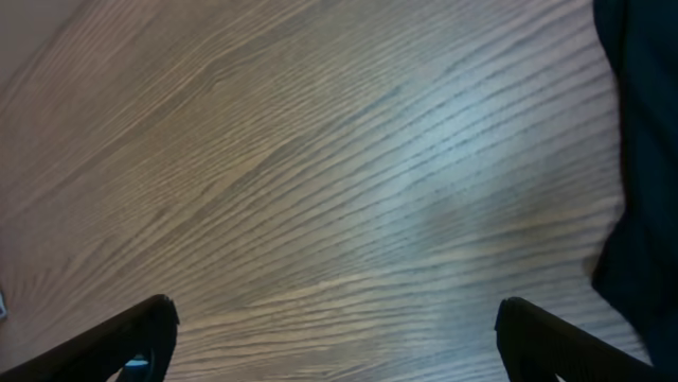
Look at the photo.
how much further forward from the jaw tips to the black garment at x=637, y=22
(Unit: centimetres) 12.7
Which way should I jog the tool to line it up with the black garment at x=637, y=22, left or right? right
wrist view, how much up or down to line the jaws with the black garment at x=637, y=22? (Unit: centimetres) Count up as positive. 7.6
